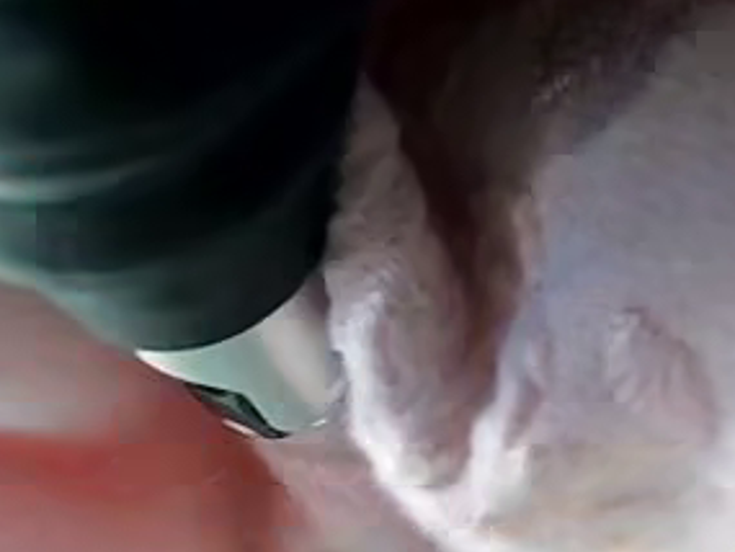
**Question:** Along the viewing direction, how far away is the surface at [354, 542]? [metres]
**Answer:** ~0.16 m

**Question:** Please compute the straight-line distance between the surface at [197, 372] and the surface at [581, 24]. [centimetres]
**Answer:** ~5 cm

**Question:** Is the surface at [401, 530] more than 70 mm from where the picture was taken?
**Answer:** yes

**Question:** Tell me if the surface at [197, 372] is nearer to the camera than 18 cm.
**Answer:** yes

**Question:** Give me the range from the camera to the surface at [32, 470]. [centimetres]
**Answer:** ~12 cm

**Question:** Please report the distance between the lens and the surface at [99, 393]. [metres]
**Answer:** ~0.11 m

